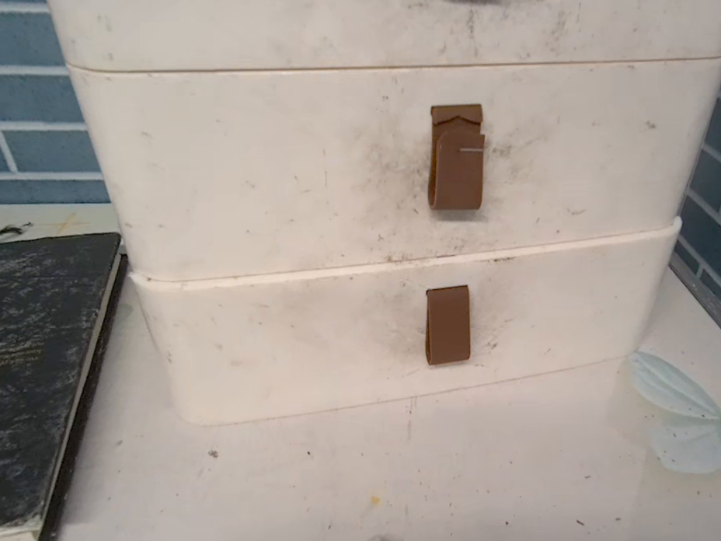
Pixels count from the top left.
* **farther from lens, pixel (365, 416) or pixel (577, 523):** pixel (365, 416)
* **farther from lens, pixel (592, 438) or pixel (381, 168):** pixel (592, 438)
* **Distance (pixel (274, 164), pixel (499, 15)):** 9.7 centimeters
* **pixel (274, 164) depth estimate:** 20.5 centimeters
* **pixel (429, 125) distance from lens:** 20.5 centimeters
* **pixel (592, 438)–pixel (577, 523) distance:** 4.8 centimeters
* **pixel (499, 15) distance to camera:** 19.0 centimeters
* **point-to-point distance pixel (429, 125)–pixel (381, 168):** 2.4 centimeters
